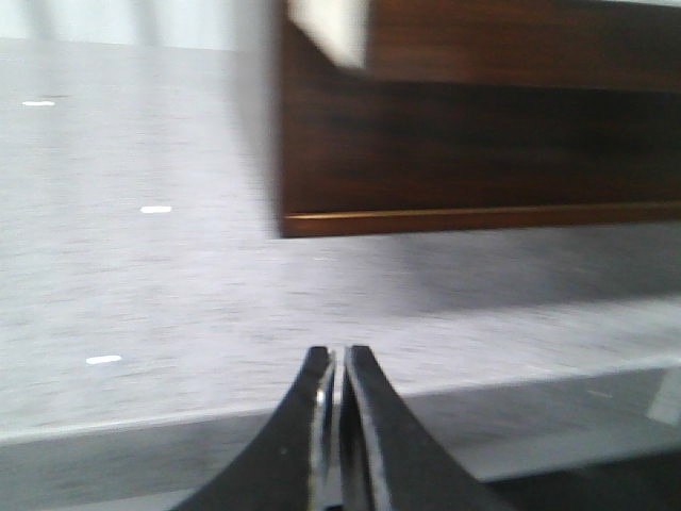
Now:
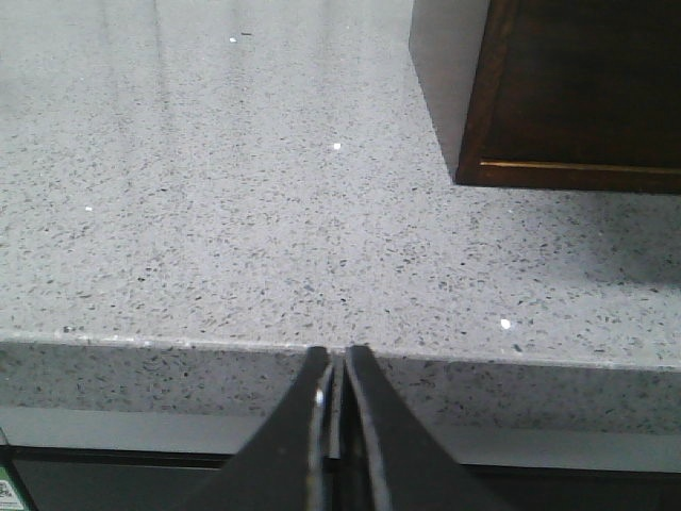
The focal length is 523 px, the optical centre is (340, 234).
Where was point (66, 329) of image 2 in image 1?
out of view
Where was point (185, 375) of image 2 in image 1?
out of view
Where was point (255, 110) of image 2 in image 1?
[66, 176]
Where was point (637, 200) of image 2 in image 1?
[430, 239]
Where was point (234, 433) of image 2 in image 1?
out of view
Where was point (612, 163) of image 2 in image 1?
[407, 209]
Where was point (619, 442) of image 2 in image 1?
hidden
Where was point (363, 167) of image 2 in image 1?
[185, 229]
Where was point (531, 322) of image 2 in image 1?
hidden
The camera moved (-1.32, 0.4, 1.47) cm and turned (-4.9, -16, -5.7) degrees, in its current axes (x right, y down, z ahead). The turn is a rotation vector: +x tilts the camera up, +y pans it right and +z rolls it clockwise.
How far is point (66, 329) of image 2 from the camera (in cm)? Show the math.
In image 1: out of view, so can't triangulate
Depth ≈ 18.5 cm
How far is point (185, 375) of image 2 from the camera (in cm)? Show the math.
In image 1: out of view, so can't triangulate
Depth ≈ 18.9 cm
